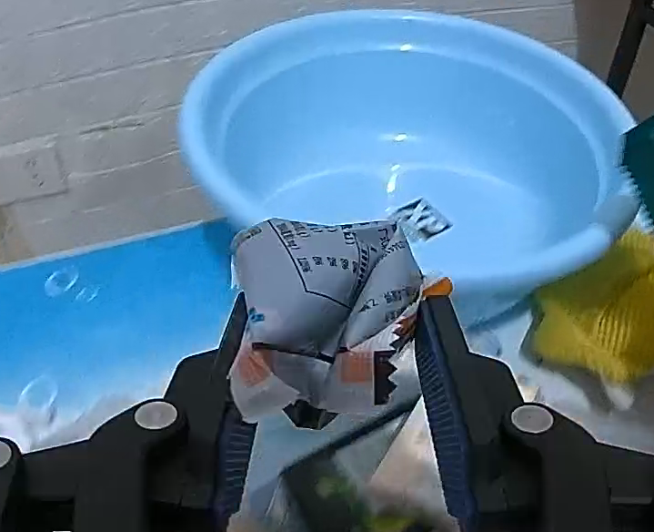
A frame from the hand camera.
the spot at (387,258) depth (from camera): 11 centimeters.
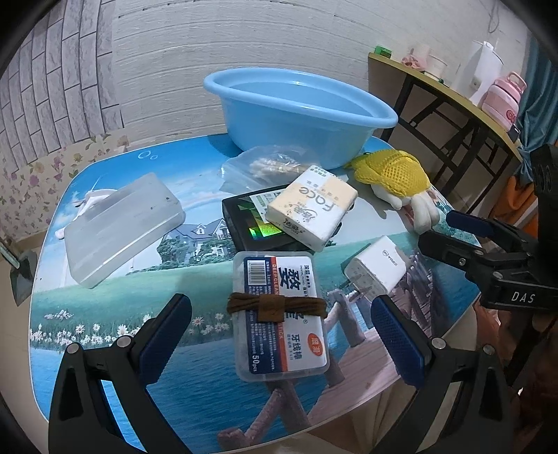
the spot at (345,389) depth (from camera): 11 centimeters.
